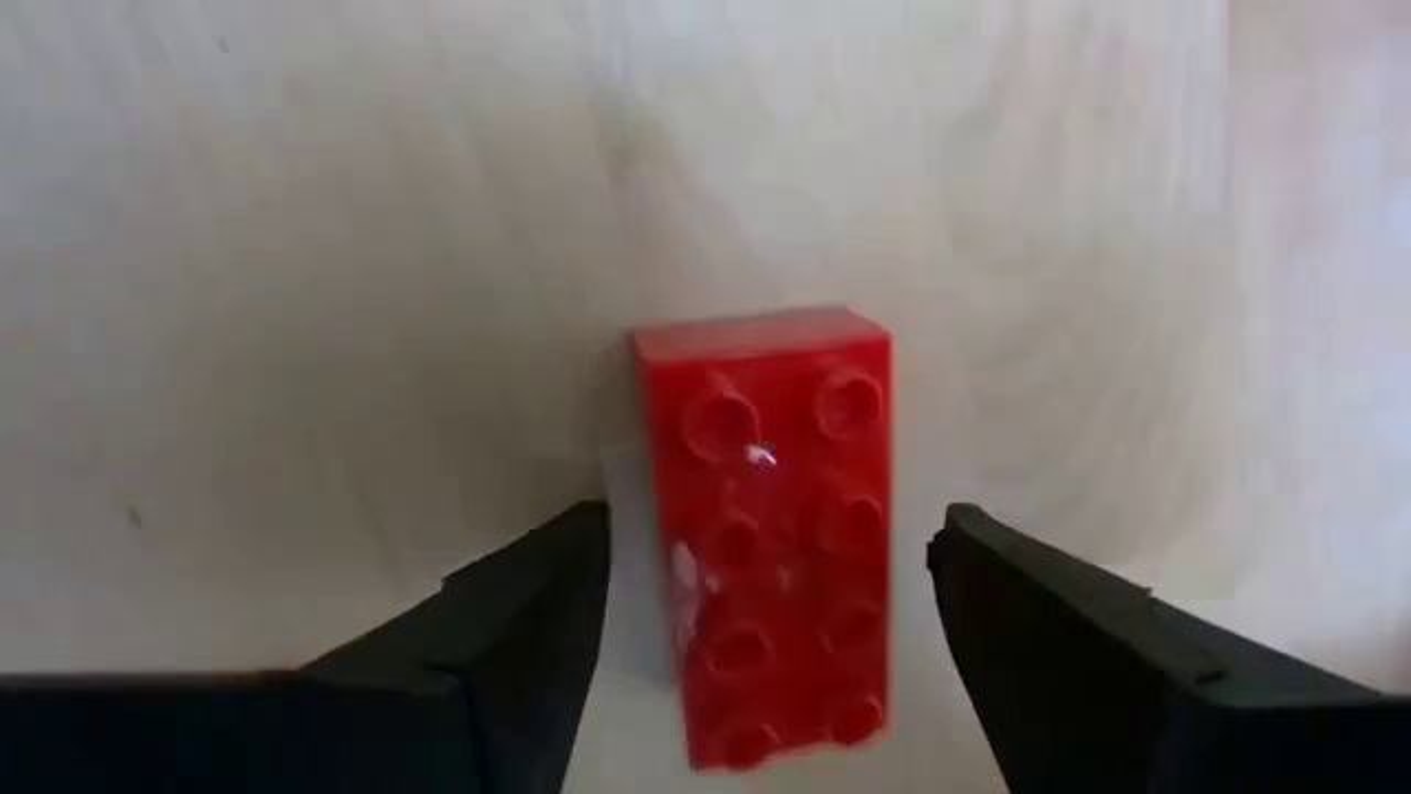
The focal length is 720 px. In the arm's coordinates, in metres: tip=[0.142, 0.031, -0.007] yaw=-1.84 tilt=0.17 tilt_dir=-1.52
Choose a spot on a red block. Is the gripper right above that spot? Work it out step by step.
Red block: pixel (766, 387)
Spot straight below the gripper: (774, 524)
Gap right in the picture: about -0.005 m
Gap up in the picture: about 0.026 m
Picture right, in the arm's axes = (cos(yaw), sin(yaw)) = (cos(-1.84), sin(-1.84)) = (-0.266, -0.964)
Picture up, in the arm's axes = (-sin(yaw), cos(yaw)) = (0.964, -0.266)
Move = gap right * picture right + gap up * picture up = -0.005 * (-0.266, -0.964) + 0.026 * (0.964, -0.266) = (0.026, -0.002) m
Target = tip + move = (0.142, 0.031) + (0.026, -0.002) = (0.168, 0.029) m
Length of the move = sqrt(0.026^2 + (-0.002)^2) = 0.026 m
Lined up (within 0.02 m)? 0.026 >= 0.02, so no
